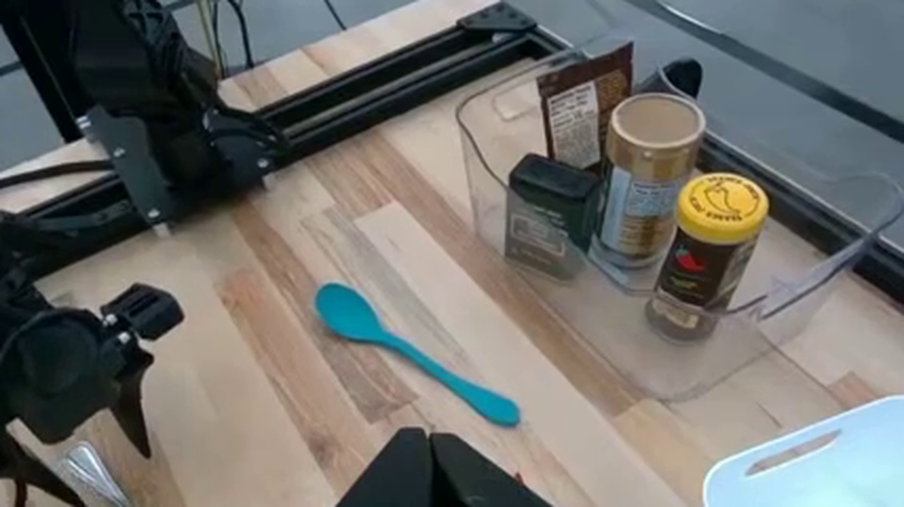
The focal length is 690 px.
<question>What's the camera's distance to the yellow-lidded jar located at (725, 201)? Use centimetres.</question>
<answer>about 39.7 cm</answer>
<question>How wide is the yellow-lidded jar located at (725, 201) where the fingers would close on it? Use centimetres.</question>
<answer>about 4.7 cm</answer>
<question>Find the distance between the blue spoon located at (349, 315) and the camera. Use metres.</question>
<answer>about 0.518 m</answer>
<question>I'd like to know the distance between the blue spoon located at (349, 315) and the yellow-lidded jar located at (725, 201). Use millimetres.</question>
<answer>about 260 mm</answer>
